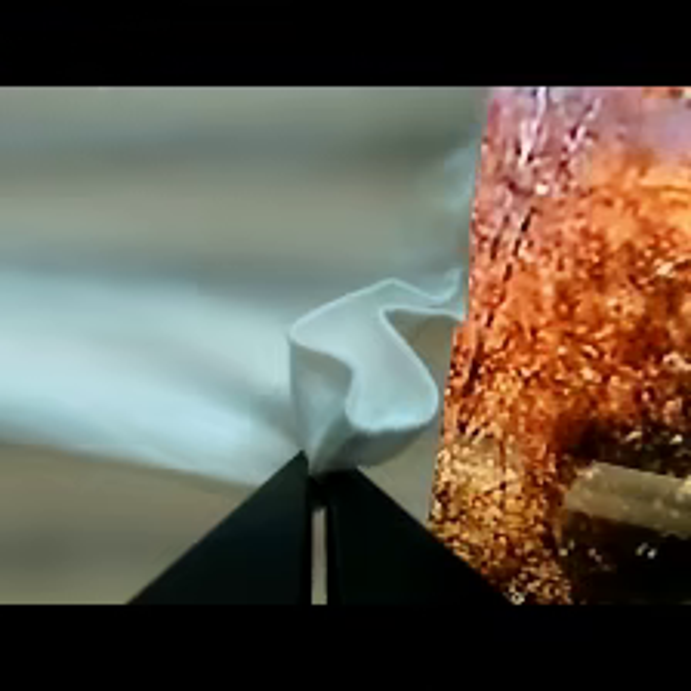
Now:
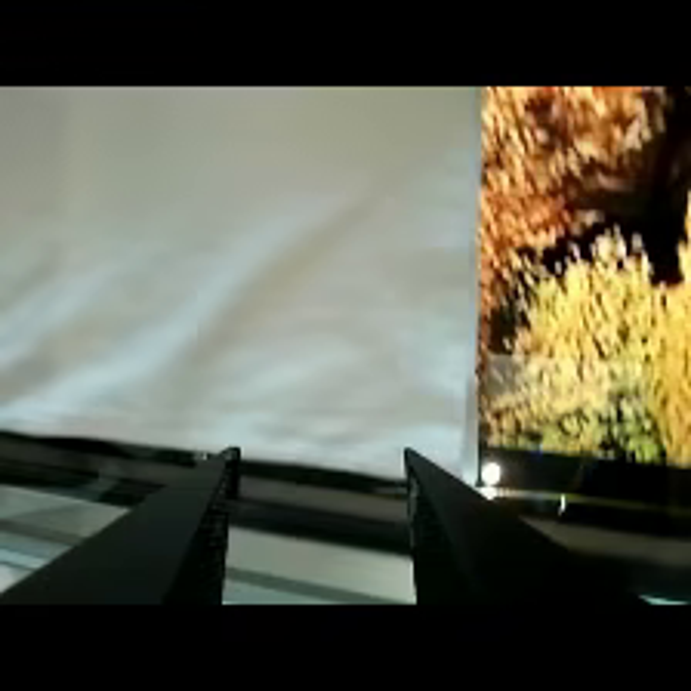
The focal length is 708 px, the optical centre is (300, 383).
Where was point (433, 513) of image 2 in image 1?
on the gripper
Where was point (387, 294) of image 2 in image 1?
out of view
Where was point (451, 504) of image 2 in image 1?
on the gripper
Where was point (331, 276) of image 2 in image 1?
out of view
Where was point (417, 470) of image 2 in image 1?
on the gripper
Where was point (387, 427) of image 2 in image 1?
out of view
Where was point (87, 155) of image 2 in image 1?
out of view
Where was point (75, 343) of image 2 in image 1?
out of view
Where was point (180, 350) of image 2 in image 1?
out of view
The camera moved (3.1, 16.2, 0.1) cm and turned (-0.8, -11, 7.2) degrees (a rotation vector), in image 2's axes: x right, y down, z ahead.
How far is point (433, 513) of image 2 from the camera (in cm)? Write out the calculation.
In image 1: it moves with the camera, so can't triangulate
Depth by eye: about 13.5 cm
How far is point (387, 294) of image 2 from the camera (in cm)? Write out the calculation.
In image 1: out of view, so can't triangulate
Depth by eye: about 27.2 cm
